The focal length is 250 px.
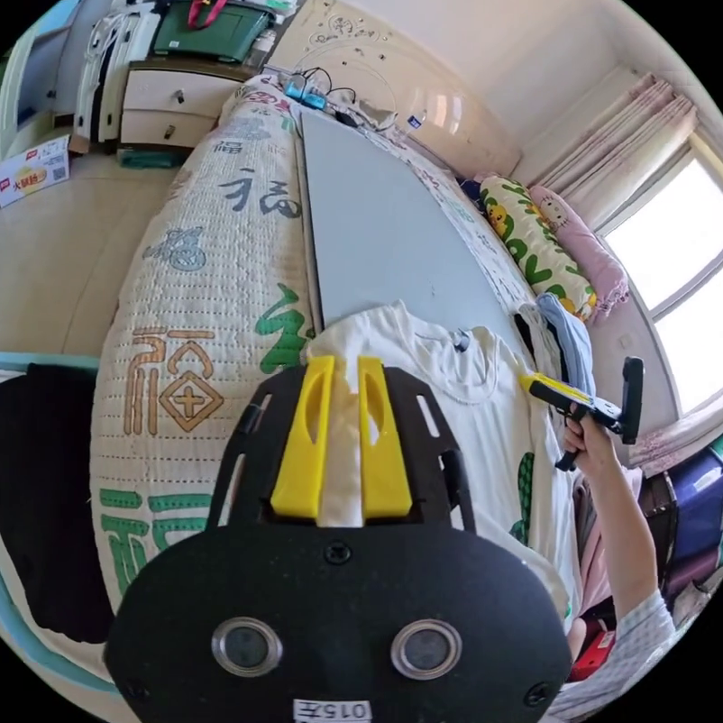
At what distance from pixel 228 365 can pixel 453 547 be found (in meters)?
0.176

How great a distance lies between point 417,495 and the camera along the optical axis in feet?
0.213

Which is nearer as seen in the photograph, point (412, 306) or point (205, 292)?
point (205, 292)

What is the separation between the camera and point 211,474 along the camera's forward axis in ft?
0.431

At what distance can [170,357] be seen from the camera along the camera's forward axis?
0.150m

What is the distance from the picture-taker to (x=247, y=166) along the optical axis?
29.5 centimetres

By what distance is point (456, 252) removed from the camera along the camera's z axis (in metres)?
0.526

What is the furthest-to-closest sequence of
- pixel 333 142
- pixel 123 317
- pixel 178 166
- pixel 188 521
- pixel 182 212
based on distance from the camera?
pixel 178 166, pixel 333 142, pixel 182 212, pixel 123 317, pixel 188 521

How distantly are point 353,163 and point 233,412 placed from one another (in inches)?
23.38

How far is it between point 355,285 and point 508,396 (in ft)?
0.918

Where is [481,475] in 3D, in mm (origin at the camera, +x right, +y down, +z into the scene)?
(131, 123, 241)

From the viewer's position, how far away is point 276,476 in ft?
0.222

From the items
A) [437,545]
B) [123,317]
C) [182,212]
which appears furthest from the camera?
[182,212]

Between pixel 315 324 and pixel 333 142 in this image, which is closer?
pixel 315 324

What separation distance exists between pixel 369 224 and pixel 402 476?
370 millimetres

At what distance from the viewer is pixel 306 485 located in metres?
0.066

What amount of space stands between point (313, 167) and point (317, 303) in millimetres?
315

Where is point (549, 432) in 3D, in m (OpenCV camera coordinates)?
(0.312, 0.117, 0.344)

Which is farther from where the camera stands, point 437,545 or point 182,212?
point 182,212

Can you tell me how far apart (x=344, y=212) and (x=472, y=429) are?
1.098ft

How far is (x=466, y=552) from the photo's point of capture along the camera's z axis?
0.152 ft

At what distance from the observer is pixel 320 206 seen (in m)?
0.301

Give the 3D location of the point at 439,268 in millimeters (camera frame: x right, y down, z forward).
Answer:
(140, -165, 421)
